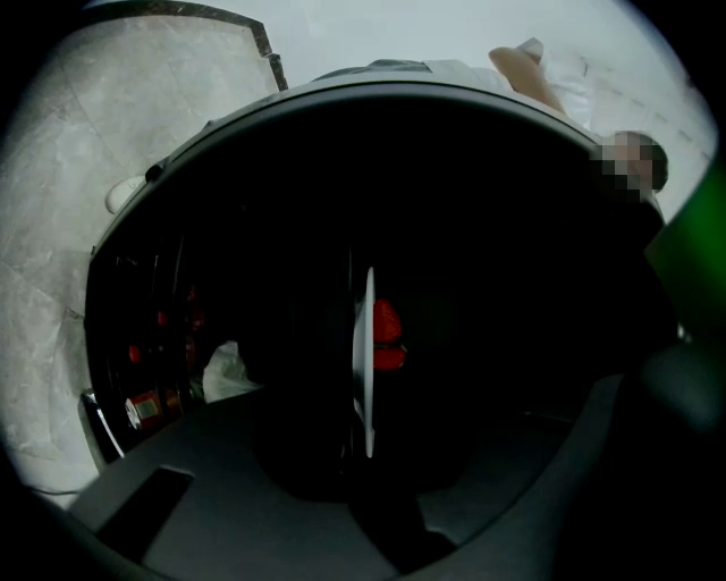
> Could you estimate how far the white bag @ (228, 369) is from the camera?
Approximately 9in.
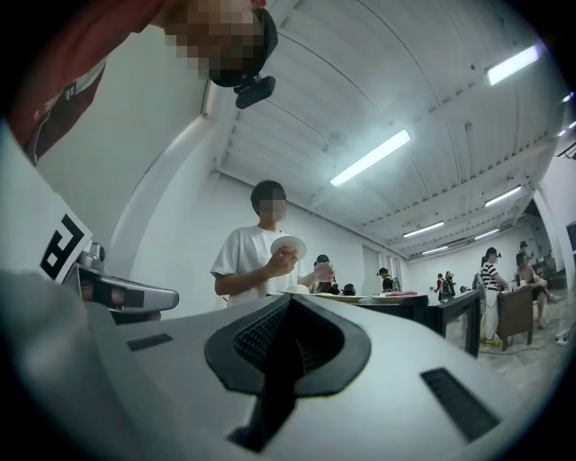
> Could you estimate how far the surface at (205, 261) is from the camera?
Approximately 64in.
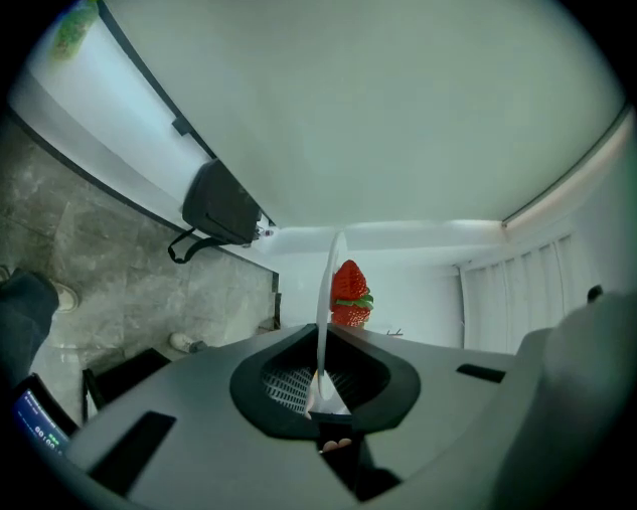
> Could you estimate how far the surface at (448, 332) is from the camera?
Approximately 63in.
